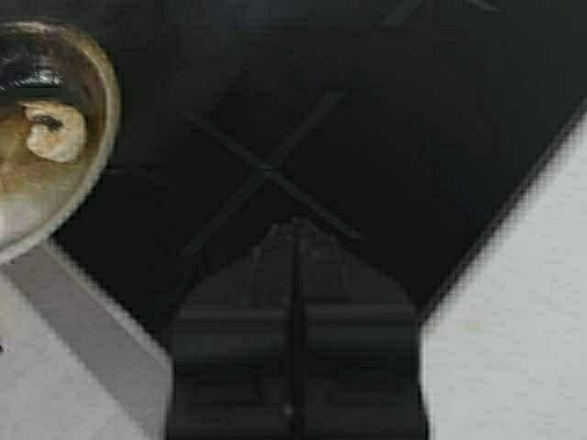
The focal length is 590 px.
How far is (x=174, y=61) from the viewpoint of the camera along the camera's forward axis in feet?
1.66

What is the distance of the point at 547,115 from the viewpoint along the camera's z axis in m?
0.45

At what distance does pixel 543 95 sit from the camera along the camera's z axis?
1.486 feet

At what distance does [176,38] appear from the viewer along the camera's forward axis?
0.51 meters
